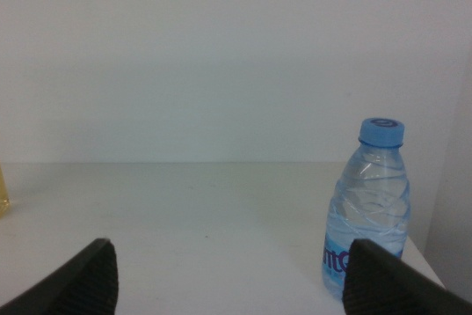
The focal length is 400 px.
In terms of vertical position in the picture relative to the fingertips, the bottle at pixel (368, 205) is further up.
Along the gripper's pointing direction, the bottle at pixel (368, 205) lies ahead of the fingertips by 18.5 cm.
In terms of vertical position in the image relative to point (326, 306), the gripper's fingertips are further up.
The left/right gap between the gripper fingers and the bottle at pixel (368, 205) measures 11.8 cm right.
